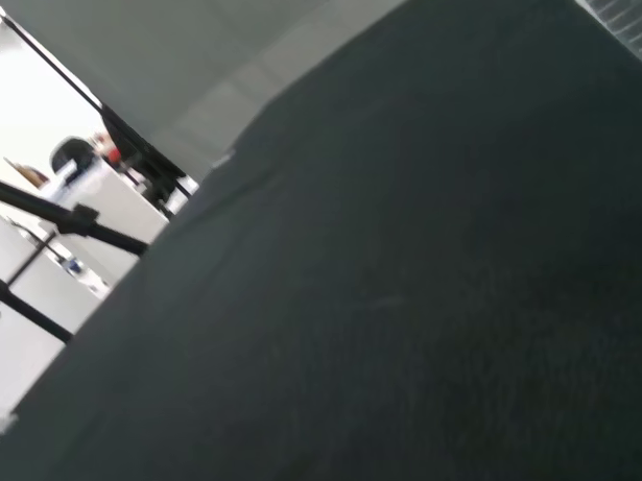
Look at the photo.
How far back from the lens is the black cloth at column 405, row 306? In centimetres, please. It's 26.3 cm away.
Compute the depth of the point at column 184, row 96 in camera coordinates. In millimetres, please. The point at column 184, row 96 sits about 2069 mm away.
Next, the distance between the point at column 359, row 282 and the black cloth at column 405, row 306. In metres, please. Looks like 0.048 m.
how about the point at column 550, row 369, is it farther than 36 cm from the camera No.
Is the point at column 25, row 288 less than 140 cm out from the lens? No.
